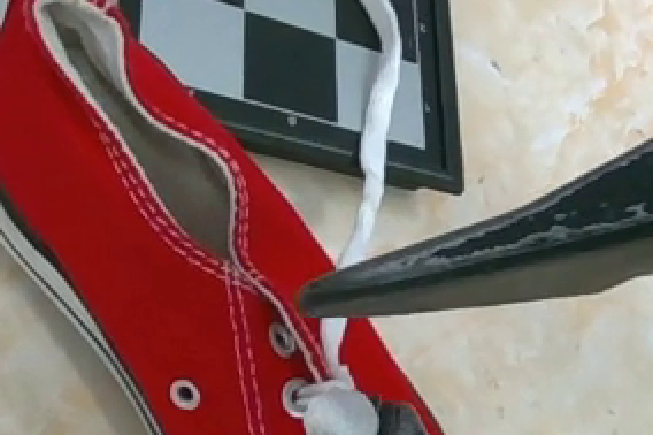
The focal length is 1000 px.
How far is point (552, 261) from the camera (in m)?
0.15
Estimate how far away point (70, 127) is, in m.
0.23
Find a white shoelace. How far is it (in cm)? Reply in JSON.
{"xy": [343, 424], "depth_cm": 13.1}
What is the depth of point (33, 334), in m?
0.29
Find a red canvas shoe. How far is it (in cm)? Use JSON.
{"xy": [134, 208], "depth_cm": 23.4}
